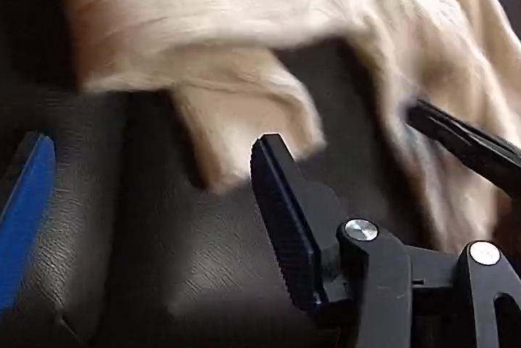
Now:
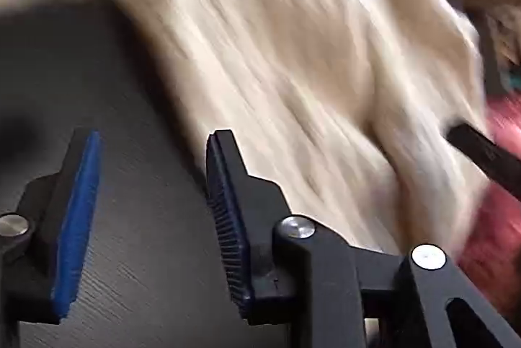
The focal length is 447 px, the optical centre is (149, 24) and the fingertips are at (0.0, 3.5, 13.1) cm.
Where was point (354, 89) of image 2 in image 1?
[469, 114]
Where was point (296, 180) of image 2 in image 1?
[438, 194]
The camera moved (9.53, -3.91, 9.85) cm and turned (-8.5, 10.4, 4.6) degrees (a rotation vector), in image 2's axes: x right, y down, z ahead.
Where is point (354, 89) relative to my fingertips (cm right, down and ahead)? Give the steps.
Same point in image 1: (469, 114)
Lens distortion: too large to triangulate
Estimated depth ≈ 30.1 cm
Right of the camera ≈ 15.0 cm
Down from the camera ≈ 4.7 cm
Offset = (right, down, depth) - fingertips = (15.0, 4.7, 30.1) - (0.0, 3.5, 13.1) = (15.0, 1.2, 17.0) cm
Is that point where the fingertips would close? no
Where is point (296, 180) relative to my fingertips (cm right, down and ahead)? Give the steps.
Same point in image 1: (438, 194)
Lens distortion: too large to triangulate
Estimated depth ≈ 25.1 cm
Right of the camera ≈ 9.0 cm
Down from the camera ≈ 9.6 cm
Offset = (right, down, depth) - fingertips = (9.0, 9.6, 25.1) - (0.0, 3.5, 13.1) = (9.0, 6.1, 12.0) cm
Is that point where the fingertips would close? no
